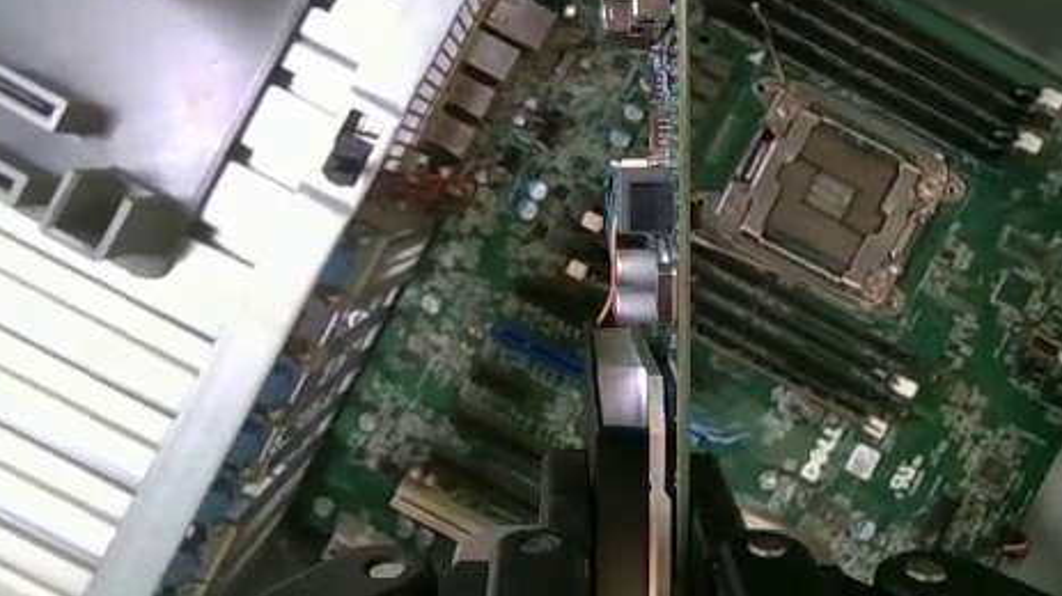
Prompt: Which side of the frame should the arm head for if it wants to avoid the processor socket: left or right?
Options: right | left
Response: left

Prompt: If this picture were projected onto a screen, which side would the green motherboard at 891,427 be on for the audience in front: left or right?
Options: right | left
Response: right

Prompt: If the hand sits mid-frame, which side of it, right or left, has more room to spare because of the processor socket?
Options: left | right
Response: left

Prompt: If only the left half of the picture were kept, would the part of the green motherboard at 891,427 be cropped out?
Options: yes | no
Response: yes

